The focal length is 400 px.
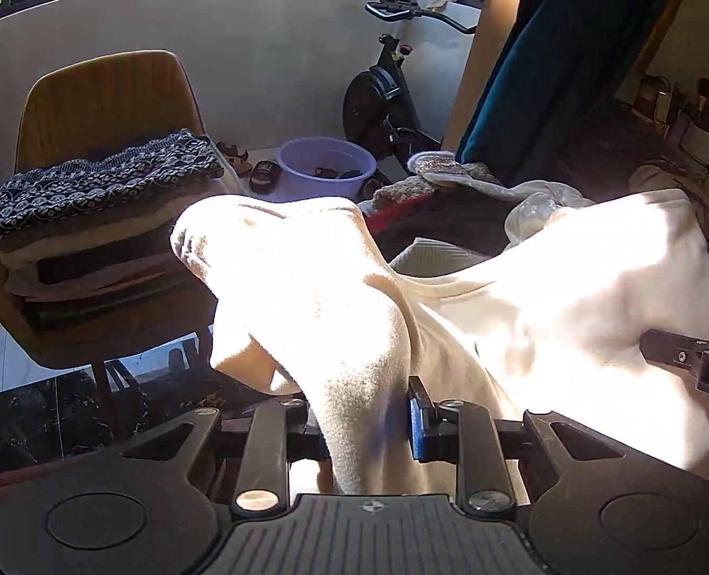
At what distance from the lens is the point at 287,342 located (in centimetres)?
12.1

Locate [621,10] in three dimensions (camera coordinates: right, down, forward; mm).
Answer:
(519, -554, 507)

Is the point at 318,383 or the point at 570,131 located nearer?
the point at 318,383

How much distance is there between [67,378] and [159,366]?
0.302 m

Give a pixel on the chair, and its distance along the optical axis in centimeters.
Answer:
(104, 95), 68.6 centimeters

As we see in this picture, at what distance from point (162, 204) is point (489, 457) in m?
0.649

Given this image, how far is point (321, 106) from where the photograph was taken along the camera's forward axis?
2.034 metres

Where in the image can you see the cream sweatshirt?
[557, 303]

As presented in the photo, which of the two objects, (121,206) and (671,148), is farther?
(671,148)

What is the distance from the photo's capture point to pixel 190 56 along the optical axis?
59.44 inches

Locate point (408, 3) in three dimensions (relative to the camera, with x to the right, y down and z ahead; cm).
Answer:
(21.9, -123.2, 139.5)

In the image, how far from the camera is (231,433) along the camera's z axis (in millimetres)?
89

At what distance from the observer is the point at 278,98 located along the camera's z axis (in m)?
1.892

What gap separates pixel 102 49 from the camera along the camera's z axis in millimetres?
1254

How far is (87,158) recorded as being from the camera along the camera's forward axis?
73.0 cm

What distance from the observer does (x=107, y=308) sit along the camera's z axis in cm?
61.0

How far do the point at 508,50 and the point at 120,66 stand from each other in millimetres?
832

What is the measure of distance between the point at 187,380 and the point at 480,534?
111.7 centimetres

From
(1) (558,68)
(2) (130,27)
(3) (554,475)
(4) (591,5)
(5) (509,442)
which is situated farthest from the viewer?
(2) (130,27)
